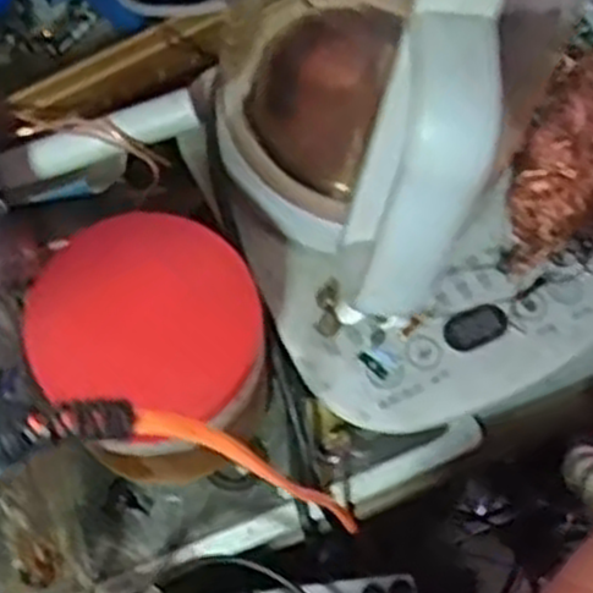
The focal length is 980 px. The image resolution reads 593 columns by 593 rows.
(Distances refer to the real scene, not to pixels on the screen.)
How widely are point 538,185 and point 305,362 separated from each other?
0.448ft

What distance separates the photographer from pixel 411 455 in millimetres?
469

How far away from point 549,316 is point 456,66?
0.189 meters

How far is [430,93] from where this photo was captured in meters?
0.310

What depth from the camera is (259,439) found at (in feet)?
1.561

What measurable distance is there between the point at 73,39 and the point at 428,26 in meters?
0.286

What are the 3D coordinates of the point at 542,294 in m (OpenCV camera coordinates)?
(0.117, -0.001, 0.464)

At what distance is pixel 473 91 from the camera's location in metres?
0.308

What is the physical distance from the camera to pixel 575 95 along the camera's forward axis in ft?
1.533

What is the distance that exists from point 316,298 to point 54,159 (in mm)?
147

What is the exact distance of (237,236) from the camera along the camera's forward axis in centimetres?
46.7

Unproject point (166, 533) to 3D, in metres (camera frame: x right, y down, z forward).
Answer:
(-0.061, 0.113, 0.461)

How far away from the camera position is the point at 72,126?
467mm

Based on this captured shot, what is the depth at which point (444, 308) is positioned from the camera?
1.509ft

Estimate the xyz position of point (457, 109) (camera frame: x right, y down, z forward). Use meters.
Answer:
(0.051, -0.059, 0.308)

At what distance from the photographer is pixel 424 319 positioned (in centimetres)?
45.5
